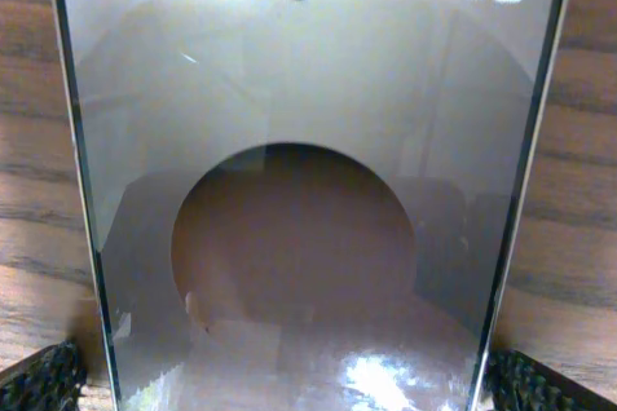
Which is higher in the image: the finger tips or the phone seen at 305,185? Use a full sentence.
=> In the image, the phone seen at 305,185 appears higher than the finger tips.
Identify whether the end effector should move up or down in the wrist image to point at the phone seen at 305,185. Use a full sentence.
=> In the gripper's camera frame, the direction toward the phone seen at 305,185 is up.
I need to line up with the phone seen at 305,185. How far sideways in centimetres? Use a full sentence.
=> Relative to the jaws, the side-to-side position of the phone seen at 305,185 is 0.3cm to the right.
